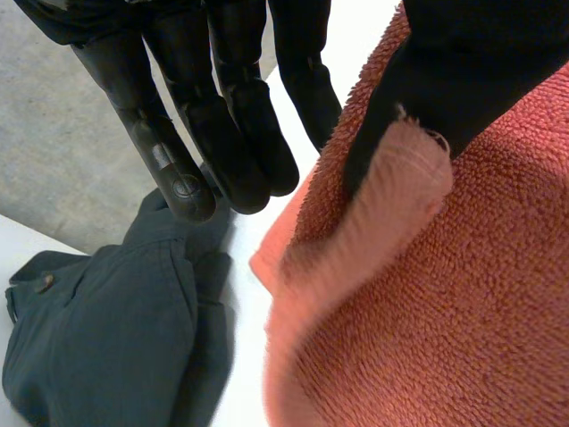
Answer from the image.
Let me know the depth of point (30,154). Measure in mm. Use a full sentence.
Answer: Along the camera's viewing axis, point (30,154) is 548 millimetres out.
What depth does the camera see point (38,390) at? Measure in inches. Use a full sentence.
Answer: The camera sees point (38,390) at a depth of 8.6 inches.
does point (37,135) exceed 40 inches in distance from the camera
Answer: No
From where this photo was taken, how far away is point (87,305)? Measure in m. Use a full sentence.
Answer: From where the picture was taken, point (87,305) is about 0.229 metres away.
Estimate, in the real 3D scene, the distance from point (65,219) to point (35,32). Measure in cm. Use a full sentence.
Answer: The Euclidean distance from point (65,219) to point (35,32) measures 28.6 centimetres.
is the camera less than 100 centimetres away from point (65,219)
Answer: Yes
